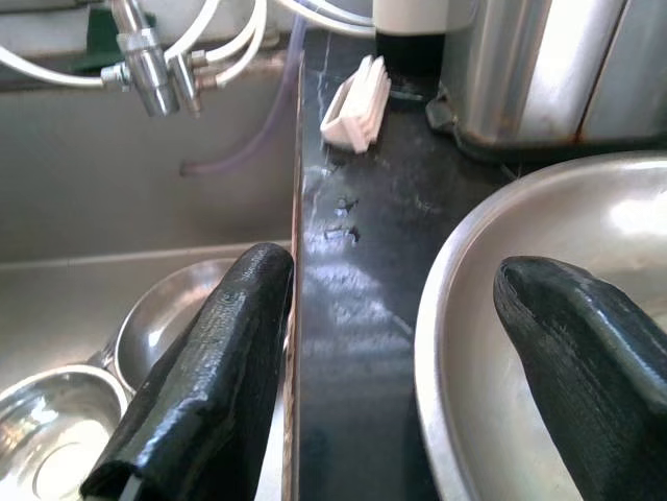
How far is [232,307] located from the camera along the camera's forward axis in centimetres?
7.0

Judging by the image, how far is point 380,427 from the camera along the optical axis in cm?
12.9

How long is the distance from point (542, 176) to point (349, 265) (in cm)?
8.3

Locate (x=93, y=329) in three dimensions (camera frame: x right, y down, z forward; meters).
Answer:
(-0.258, 0.091, 0.447)

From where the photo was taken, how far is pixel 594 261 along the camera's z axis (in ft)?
0.515

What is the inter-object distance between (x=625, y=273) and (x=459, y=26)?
0.159 metres

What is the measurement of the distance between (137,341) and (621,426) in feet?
1.446

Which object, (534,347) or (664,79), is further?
(664,79)

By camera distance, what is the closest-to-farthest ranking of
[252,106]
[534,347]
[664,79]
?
1. [534,347]
2. [664,79]
3. [252,106]

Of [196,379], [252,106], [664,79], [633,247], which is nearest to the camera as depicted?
[196,379]

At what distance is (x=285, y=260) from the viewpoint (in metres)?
0.093

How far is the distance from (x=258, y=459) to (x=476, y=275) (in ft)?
0.310

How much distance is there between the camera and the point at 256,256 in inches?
3.54

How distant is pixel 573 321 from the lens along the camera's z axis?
71mm

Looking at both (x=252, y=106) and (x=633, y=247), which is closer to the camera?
(x=633, y=247)

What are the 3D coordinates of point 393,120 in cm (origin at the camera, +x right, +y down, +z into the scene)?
(3.8, -7.8, 26.5)

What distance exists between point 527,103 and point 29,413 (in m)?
0.465

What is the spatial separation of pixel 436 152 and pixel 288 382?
0.154 m

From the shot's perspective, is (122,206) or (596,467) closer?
(596,467)

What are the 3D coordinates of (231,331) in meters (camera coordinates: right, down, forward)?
(-0.016, 0.013, 0.065)

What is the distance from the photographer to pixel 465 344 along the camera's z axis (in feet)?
0.405

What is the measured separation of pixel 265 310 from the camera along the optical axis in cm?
7.4

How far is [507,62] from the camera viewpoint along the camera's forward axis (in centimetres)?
19.9
